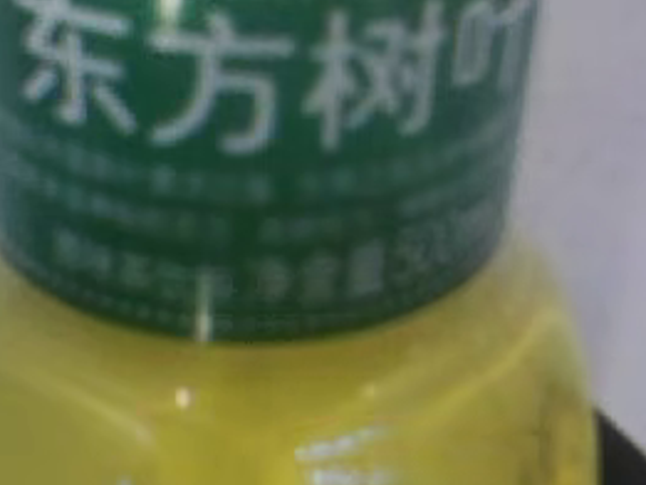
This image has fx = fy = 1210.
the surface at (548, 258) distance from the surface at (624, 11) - 3.5cm.
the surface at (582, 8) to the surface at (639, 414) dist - 6.4cm.
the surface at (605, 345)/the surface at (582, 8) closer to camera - The surface at (582, 8).
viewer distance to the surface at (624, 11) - 14.2cm.
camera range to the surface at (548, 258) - 16.1cm.
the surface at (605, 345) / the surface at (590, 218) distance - 2.1cm.
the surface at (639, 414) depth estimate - 17.8cm.
